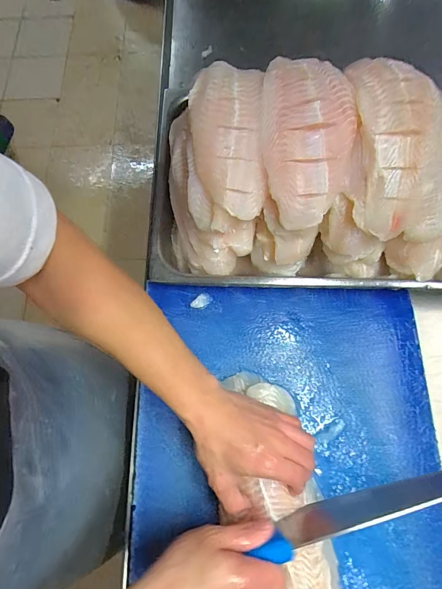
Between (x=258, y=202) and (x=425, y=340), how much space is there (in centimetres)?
32.1

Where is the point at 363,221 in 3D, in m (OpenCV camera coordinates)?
(0.166, -0.084, 0.388)

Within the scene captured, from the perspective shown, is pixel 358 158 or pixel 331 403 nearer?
pixel 358 158

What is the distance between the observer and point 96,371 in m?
0.438

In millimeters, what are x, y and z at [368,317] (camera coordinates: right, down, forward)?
(204, 33, 464)

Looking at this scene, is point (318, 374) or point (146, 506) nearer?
point (146, 506)

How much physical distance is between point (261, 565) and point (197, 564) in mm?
60

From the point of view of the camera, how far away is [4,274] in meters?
0.239

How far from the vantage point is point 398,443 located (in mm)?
418

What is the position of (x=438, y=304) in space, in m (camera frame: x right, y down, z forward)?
(0.326, 0.015, 0.502)

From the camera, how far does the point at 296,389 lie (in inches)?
17.00

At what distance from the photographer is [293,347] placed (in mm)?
448

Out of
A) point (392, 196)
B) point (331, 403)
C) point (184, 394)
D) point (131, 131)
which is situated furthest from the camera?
point (131, 131)

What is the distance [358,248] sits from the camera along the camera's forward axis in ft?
1.379

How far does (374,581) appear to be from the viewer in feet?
1.239

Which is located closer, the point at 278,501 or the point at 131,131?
the point at 278,501

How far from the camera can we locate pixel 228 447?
0.331 m

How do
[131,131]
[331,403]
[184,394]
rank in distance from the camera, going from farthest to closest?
[131,131]
[331,403]
[184,394]

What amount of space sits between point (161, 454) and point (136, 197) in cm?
127.6

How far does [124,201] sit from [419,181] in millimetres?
1310

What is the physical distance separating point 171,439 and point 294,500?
0.156m

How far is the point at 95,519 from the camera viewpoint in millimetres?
391

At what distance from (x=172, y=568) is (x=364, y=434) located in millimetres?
266
